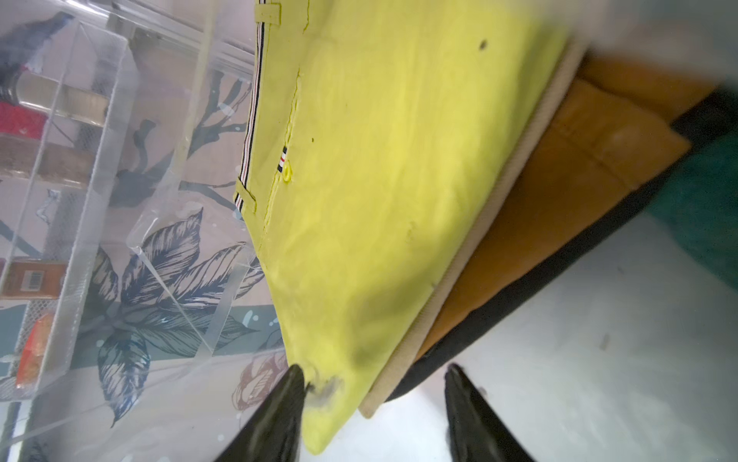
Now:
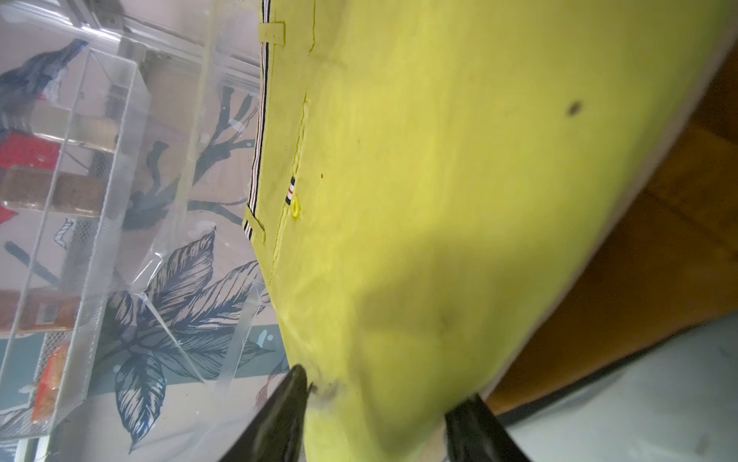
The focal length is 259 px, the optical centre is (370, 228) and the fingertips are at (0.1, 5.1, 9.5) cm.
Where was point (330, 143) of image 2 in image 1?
[321, 110]
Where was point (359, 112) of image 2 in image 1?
[346, 79]
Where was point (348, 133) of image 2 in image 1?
[337, 98]
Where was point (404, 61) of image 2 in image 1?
[384, 26]
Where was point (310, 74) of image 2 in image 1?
[303, 50]
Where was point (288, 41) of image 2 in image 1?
[283, 21]
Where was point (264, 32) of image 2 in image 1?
[260, 12]
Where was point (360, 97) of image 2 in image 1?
[347, 66]
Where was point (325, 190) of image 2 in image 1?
[316, 152]
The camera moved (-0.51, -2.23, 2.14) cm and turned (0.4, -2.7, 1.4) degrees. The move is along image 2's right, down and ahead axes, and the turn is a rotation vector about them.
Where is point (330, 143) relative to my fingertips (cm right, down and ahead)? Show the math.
Match in image 1: (321, 110)
Lens distortion: small, but non-square pixels can throw off triangulation
Depth by eye ≈ 13.8 cm
Right of the camera ≈ -2.1 cm
Down from the camera ≈ -4.2 cm
From the fingertips = (right, down, depth) − fingertips = (-2.1, -4.2, 13.8) − (0.1, 5.1, 9.5) = (-2.2, -9.3, 4.3) cm
Between the fingers? no
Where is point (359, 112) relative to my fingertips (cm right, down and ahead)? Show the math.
Match in image 1: (346, 79)
Lens distortion: small, but non-square pixels can throw off triangulation
Depth by eye ≈ 10.5 cm
Right of the camera ≈ -0.4 cm
Down from the camera ≈ -4.4 cm
From the fingertips = (right, down, depth) − fingertips = (-0.4, -4.4, 10.5) − (0.1, 5.1, 9.5) = (-0.5, -9.5, 1.0) cm
Between the fingers? no
